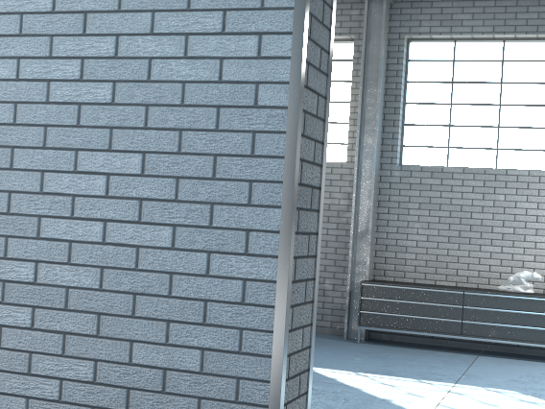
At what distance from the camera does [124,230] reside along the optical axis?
2.62m

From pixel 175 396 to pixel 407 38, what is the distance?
7.99 metres

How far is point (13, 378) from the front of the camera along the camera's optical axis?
2729mm

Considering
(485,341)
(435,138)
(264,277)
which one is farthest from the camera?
(435,138)

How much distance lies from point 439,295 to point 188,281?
6798mm

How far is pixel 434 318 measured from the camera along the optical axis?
8.98 m

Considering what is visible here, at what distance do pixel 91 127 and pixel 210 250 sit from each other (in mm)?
555

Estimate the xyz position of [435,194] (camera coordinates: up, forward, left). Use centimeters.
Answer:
(11, 957, -184)

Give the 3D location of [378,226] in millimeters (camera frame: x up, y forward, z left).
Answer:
(-249, 9773, -1223)

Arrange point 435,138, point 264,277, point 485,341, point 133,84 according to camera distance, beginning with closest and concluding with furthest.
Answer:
1. point 264,277
2. point 133,84
3. point 485,341
4. point 435,138

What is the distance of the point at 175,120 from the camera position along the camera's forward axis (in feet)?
8.45

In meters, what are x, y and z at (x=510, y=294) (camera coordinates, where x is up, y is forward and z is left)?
(-0.93, 8.72, -2.47)

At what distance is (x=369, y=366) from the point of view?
306 inches

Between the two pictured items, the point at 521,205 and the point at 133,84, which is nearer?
the point at 133,84

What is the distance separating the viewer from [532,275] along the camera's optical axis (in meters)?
8.81

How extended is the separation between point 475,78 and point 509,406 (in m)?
4.53

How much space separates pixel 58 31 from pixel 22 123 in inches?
12.4

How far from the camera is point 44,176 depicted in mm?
2723

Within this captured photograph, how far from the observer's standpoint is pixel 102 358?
2626 mm

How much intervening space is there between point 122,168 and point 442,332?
688 cm

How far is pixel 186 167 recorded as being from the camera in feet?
8.39

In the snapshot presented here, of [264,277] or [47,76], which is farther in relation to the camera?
[47,76]

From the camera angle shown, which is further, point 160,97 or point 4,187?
point 4,187
